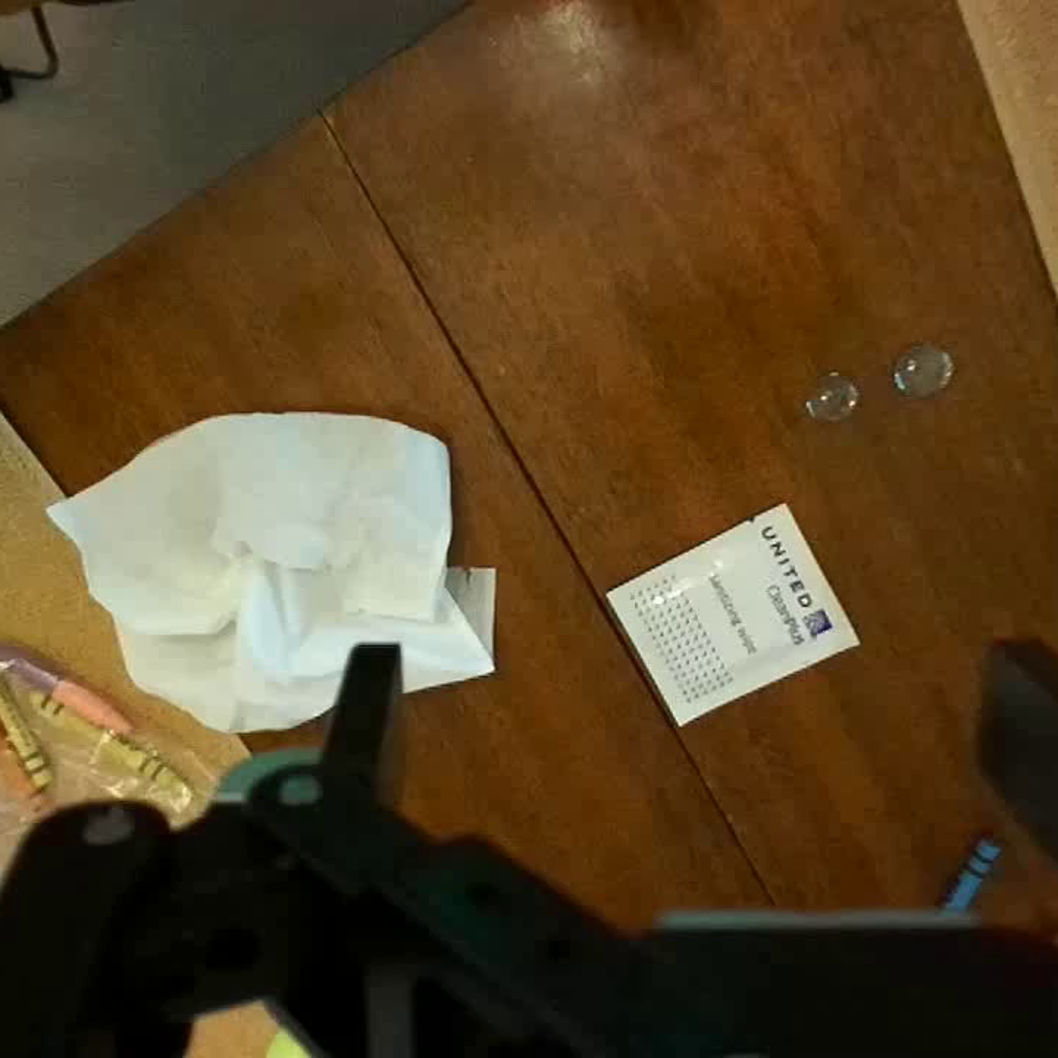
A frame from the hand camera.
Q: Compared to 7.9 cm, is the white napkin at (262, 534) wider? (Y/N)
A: Y
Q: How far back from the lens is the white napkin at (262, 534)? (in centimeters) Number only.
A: 42.1
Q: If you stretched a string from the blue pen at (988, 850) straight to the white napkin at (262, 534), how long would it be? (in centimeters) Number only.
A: 31.1
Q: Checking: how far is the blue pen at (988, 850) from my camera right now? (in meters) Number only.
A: 0.425
